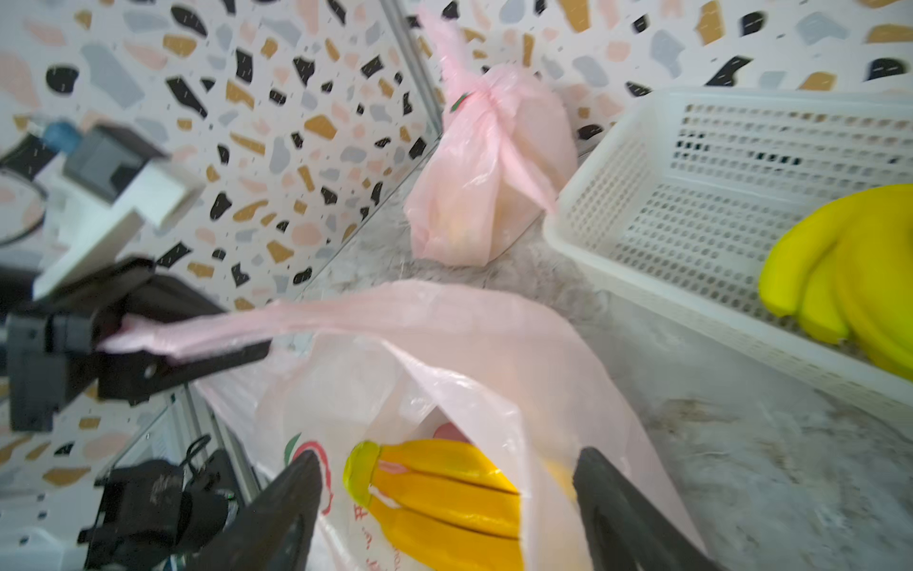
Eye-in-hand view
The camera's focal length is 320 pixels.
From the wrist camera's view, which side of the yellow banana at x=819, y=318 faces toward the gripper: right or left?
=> left
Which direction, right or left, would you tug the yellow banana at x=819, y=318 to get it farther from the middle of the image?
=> right
